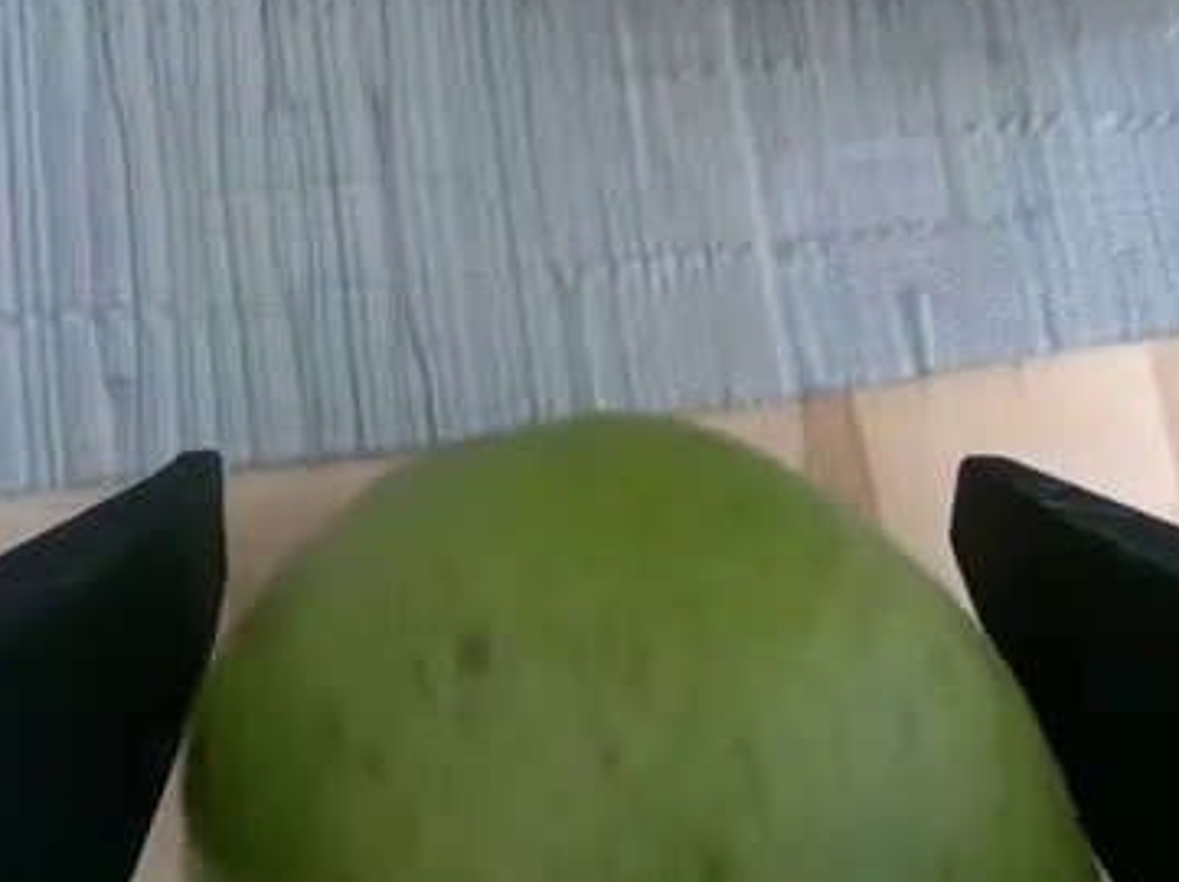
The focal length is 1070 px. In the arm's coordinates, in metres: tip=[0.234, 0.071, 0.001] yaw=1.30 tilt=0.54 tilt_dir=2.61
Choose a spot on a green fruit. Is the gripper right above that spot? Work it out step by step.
Green fruit: at (599, 677)
Where the gripper would land: (609, 496)
Offset right in the image ≈ -0.010 m
Offset up in the image ≈ -0.012 m
Image right, in the arm's axes = (cos(yaw), sin(yaw)) = (cos(1.30), sin(1.30)) = (0.267, 0.964)
Image up, in the arm's axes = (-sin(yaw), cos(yaw)) = (-0.964, 0.267)
Move = offset right · image right + offset up · image up = -0.010 · (0.267, 0.964) + (-0.012) · (-0.964, 0.267) = (0.009, -0.013) m
Goal = tip + move = (0.234, 0.071) + (0.009, -0.013) = (0.243, 0.058) m
Distance to move = √(0.009² + (-0.013)²) = 0.016 m
Lined up (within 0.02 m)? 0.016 < 0.02, so yes
